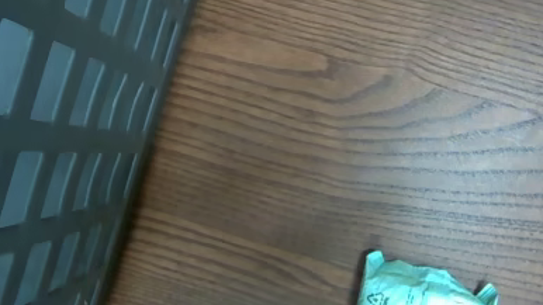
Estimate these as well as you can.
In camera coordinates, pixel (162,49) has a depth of 10.0 in.
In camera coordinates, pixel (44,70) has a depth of 6.1 in.
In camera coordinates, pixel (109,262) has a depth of 11.1 in.
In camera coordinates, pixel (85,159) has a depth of 8.1 in.
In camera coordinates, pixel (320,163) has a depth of 11.1 in.
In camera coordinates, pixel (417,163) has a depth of 10.7 in.
